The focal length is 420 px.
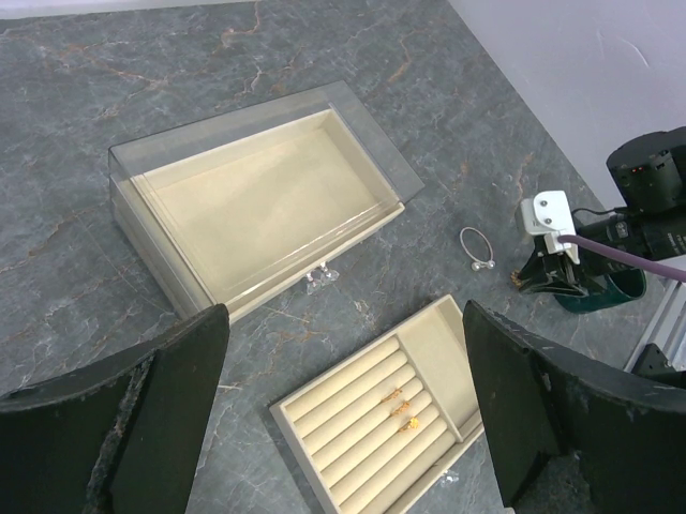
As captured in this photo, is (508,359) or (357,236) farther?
(357,236)

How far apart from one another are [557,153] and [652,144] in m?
0.405

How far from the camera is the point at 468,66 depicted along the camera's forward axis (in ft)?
2.405

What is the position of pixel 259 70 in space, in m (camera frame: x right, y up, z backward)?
(-0.109, 0.230, -0.511)

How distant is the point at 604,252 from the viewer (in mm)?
405

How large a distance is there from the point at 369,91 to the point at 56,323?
0.464 m

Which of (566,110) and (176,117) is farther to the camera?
(566,110)

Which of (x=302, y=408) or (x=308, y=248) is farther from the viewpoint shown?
(x=308, y=248)

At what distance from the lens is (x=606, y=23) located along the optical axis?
0.675 meters

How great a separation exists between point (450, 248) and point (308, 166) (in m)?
0.218

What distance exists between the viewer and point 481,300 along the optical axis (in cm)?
52.7

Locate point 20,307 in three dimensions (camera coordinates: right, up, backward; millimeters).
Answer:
(-246, -37, -312)

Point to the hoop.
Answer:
[477, 248]

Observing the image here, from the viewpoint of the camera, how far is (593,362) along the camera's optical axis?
92 millimetres

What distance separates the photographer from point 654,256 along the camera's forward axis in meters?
0.406

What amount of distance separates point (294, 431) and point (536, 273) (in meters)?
0.340

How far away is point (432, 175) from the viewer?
57.6 centimetres

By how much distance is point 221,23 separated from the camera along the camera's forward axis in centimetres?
51.3
